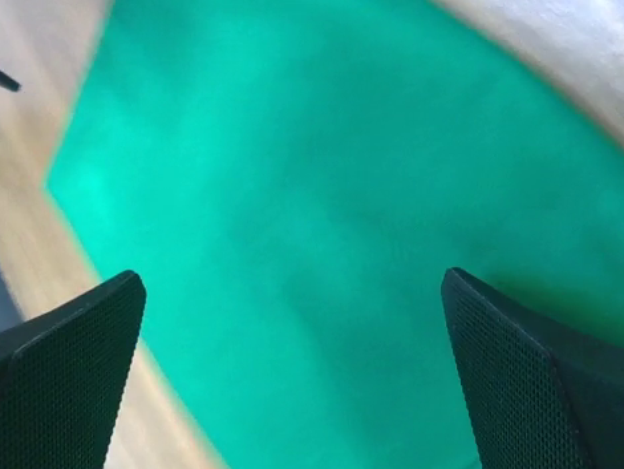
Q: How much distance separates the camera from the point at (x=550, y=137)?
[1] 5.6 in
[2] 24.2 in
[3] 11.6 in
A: 1
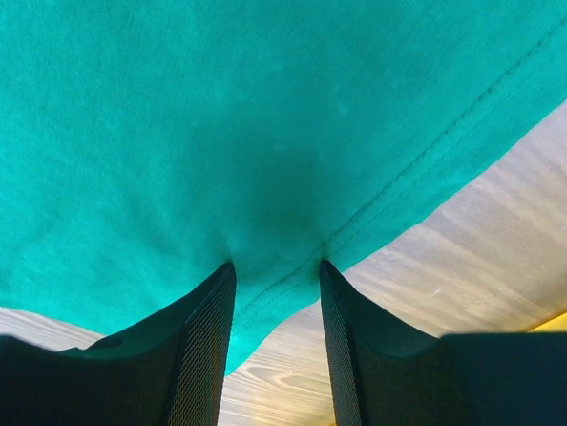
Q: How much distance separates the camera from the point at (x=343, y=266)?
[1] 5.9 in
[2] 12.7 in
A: 1
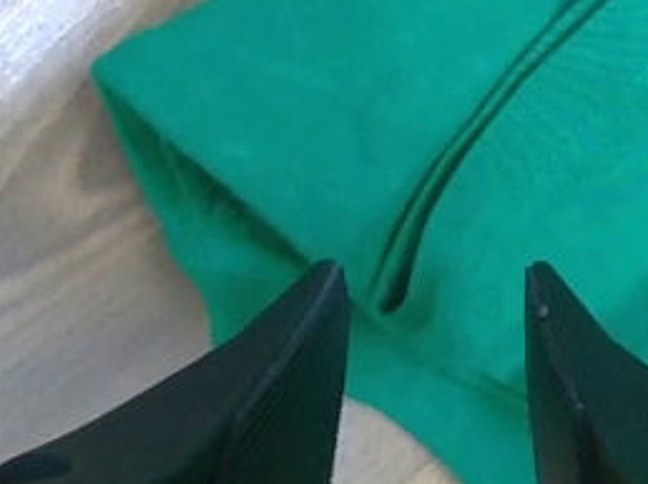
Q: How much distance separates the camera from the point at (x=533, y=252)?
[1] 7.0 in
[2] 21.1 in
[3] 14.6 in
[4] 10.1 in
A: 1
